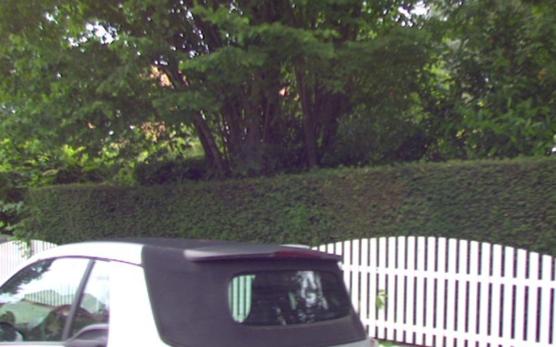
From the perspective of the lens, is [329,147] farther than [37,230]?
No

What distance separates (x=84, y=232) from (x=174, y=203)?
2.22 metres

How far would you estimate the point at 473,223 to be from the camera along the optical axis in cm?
593

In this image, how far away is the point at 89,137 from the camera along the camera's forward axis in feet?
28.2

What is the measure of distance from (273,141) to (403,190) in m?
4.83

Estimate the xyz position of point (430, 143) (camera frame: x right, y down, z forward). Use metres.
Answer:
(1.96, -0.37, 8.65)

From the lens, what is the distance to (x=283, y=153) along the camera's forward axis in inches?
389

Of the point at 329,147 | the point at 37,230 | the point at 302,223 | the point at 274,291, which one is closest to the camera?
the point at 274,291

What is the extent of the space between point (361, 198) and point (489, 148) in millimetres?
1636

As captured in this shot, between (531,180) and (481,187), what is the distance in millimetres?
458

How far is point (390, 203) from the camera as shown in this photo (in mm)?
6500

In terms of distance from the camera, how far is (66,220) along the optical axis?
34.8ft

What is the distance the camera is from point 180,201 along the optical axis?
28.5 feet

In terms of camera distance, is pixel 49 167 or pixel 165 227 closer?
pixel 165 227

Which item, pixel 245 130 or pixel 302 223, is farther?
pixel 245 130

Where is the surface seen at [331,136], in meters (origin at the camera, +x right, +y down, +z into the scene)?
(0.79, -0.51, 9.90)

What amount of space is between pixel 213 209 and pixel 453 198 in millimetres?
3230

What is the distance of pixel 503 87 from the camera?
7.10 meters

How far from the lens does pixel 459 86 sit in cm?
897

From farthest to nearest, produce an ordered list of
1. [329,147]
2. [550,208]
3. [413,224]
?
[329,147]
[413,224]
[550,208]

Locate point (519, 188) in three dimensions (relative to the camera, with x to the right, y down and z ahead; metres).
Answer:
(2.05, 0.12, 5.68)

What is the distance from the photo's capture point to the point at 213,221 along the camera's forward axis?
27.2 feet

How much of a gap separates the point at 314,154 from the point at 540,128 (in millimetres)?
3585
